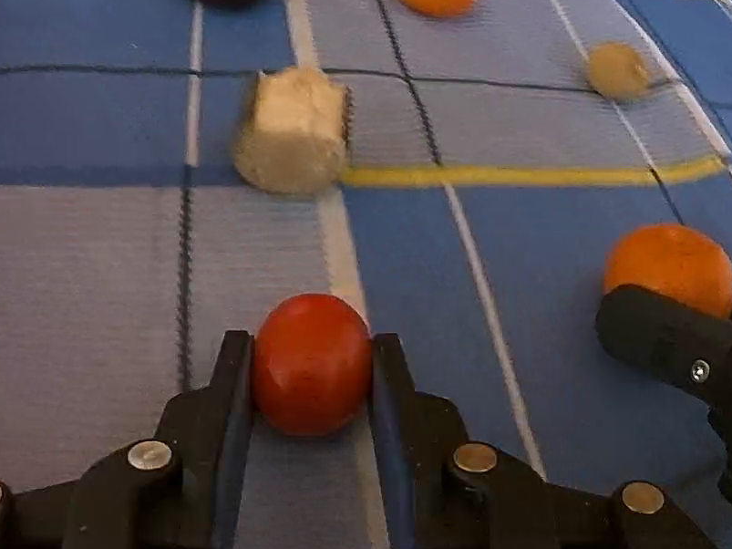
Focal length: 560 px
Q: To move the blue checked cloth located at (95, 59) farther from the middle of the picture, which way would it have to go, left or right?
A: left
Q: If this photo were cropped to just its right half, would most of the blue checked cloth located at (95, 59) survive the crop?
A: no
